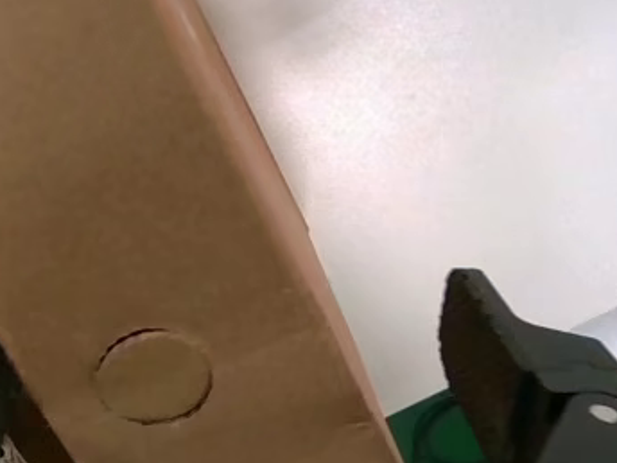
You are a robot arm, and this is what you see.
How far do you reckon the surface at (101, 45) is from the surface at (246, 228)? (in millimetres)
34 mm.

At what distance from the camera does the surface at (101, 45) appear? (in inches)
4.2 in.

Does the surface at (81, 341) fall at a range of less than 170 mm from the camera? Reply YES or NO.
YES.

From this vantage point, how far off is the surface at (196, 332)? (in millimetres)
124 mm.

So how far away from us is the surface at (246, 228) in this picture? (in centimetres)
11.9 cm.

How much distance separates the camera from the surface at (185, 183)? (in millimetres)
115 mm.

